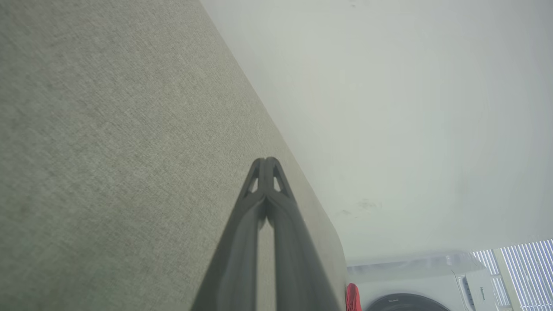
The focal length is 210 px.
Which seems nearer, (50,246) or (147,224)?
(50,246)

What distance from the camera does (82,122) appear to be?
131mm

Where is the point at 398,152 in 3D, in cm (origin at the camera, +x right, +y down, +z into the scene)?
(41.8, 1.4, 71.9)

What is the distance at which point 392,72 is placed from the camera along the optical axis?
22.41 inches

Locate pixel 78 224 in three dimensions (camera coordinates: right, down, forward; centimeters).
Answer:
(-11.5, 4.5, 11.7)

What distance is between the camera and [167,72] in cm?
20.4

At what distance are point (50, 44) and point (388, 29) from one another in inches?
24.05

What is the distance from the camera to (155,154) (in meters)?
0.168

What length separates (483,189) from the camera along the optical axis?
0.771 meters

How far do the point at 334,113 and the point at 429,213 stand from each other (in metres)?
0.644

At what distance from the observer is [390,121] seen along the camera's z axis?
654 mm

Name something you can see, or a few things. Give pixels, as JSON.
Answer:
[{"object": "white washing machine", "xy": [432, 284]}, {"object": "garment", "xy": [353, 298]}, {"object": "slatted window", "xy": [522, 267]}]

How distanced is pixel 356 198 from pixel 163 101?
856 millimetres

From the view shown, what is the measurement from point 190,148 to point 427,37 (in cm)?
61.3

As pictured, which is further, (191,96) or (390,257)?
(390,257)

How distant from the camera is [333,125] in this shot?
689 mm

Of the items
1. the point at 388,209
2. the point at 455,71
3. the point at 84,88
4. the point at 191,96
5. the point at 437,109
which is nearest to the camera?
the point at 84,88

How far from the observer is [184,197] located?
0.181 metres
